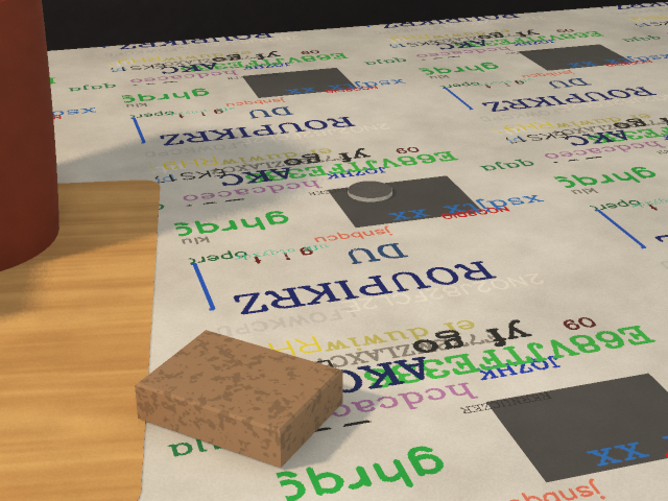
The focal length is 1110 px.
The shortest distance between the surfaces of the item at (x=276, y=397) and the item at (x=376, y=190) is 155 millimeters.
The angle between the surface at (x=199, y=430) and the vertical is 0°.
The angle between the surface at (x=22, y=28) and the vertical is 0°.
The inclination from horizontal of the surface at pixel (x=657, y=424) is 0°.
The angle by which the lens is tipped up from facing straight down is 64°.
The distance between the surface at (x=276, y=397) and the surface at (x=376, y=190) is 200 millimeters.
